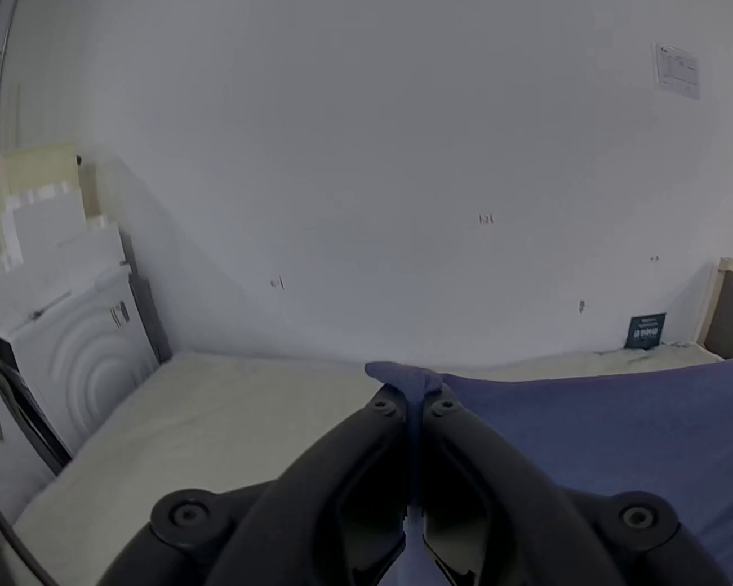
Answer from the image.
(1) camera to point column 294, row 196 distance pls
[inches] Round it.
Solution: Close to 35 inches.
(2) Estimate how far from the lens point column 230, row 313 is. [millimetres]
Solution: 1120 millimetres.
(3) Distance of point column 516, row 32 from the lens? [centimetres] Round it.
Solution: The depth is 58 centimetres.
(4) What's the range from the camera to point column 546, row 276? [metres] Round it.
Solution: About 0.86 metres from the camera.
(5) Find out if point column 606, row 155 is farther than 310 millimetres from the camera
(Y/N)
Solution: Y
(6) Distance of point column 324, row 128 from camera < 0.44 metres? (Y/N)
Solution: N
